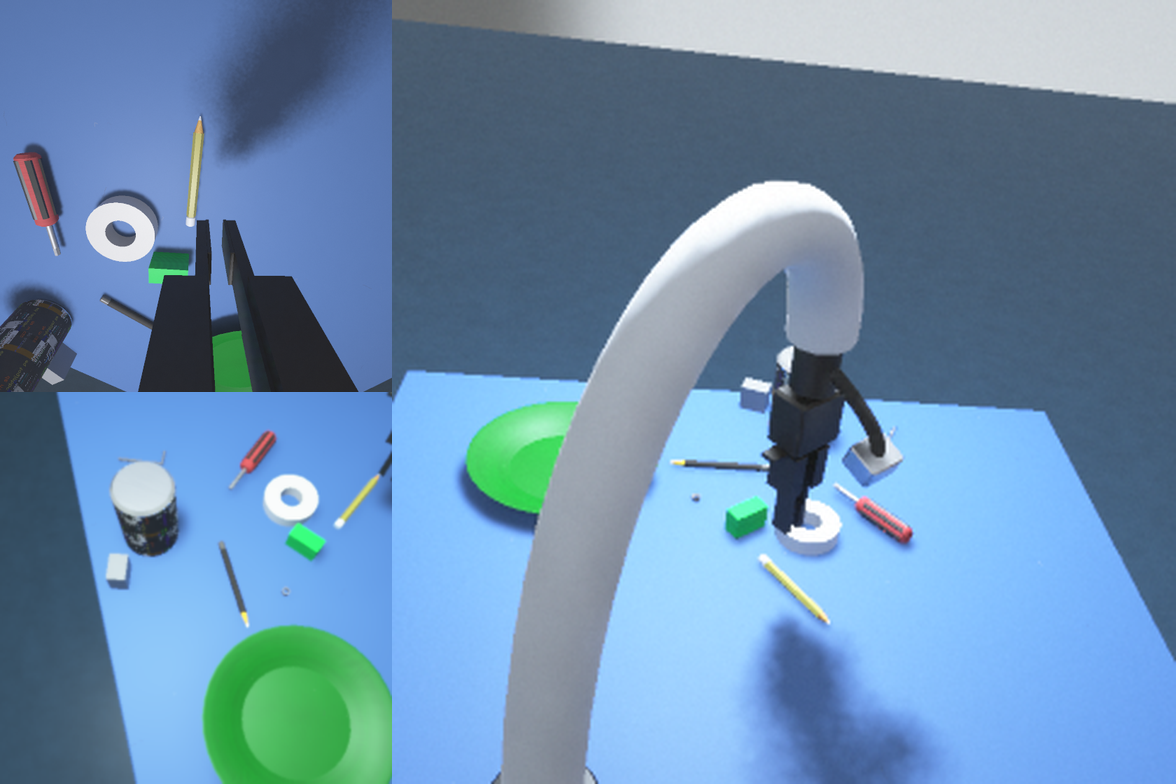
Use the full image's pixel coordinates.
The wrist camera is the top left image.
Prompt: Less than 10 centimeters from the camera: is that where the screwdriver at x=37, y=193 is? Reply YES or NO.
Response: NO.

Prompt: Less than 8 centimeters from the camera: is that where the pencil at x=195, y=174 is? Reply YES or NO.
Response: NO.

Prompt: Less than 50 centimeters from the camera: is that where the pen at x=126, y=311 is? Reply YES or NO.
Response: YES.

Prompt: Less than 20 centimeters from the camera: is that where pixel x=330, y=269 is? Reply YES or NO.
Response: NO.

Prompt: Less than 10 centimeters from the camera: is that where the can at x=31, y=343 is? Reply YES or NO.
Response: NO.

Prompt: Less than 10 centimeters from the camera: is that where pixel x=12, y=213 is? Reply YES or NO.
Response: NO.

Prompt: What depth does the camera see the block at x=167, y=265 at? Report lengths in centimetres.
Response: 22.1 centimeters.

